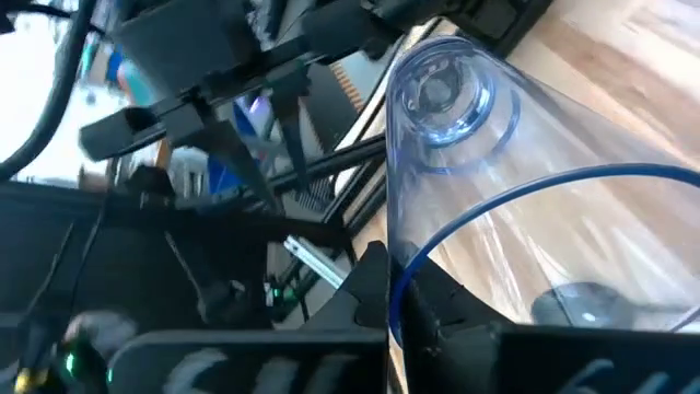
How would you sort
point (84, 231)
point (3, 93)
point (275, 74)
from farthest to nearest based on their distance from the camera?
point (3, 93), point (84, 231), point (275, 74)

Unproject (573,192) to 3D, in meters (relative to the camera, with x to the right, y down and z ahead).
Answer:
(0.193, -0.006, 0.306)

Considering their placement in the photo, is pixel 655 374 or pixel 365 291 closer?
pixel 655 374

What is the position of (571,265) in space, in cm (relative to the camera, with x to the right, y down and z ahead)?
(18.5, 5.6, 29.6)

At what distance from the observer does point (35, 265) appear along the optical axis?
358mm

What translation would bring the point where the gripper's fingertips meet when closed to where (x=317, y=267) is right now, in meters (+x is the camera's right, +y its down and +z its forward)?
(-0.060, 0.081, 0.404)

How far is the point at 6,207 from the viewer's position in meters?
0.35

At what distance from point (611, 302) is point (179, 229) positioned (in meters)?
0.45

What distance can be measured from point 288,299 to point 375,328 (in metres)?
0.69

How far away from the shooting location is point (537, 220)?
32.8 centimetres

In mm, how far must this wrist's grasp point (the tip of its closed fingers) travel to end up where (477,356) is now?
63

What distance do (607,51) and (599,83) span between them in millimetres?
28

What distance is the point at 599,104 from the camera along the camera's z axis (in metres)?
0.30

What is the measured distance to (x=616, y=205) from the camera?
10.89 inches

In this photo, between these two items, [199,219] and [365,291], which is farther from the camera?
[199,219]

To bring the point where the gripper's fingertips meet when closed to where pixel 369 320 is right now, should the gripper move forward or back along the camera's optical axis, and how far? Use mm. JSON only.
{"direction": "back", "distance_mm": 48}

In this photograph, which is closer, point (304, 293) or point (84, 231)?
point (84, 231)

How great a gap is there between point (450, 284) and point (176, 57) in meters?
0.19

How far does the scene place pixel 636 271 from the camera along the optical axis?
10.15 inches

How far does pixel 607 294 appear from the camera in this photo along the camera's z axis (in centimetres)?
26.9

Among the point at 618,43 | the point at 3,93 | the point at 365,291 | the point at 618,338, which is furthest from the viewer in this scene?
the point at 3,93

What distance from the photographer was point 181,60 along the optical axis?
0.20m

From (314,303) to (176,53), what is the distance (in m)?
0.54

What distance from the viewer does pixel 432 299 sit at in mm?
69

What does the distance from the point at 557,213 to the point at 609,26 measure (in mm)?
168

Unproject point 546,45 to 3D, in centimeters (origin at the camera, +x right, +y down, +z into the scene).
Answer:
(19.5, -15.3, 35.1)

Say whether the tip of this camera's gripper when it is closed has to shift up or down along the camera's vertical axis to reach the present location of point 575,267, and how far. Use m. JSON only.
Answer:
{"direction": "down", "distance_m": 0.039}
